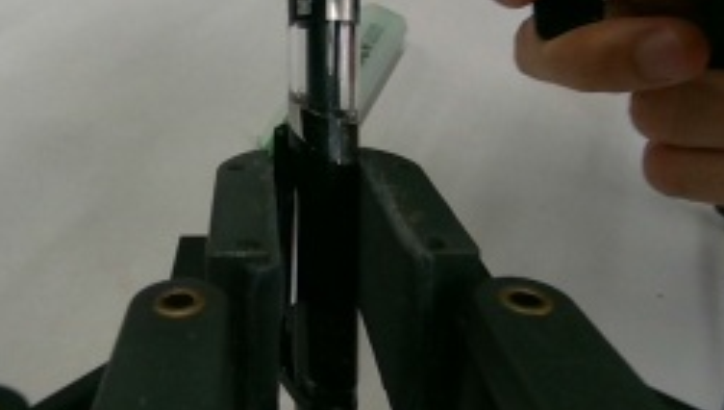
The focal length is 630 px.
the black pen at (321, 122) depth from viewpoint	8 cm
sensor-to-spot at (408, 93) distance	29 cm
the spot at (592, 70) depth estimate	15 cm
